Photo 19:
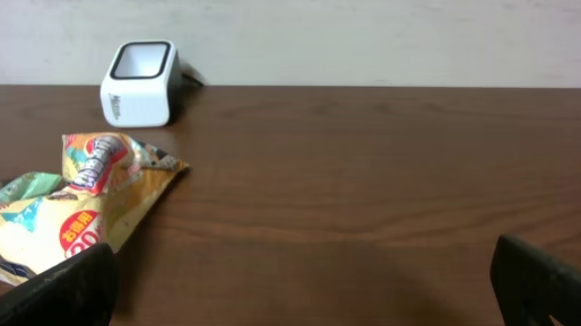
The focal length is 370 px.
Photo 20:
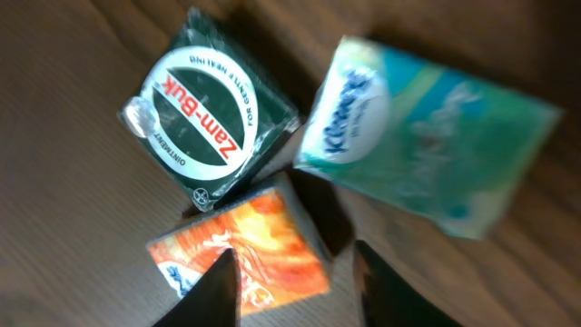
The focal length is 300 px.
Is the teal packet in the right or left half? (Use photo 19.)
left

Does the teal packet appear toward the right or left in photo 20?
right

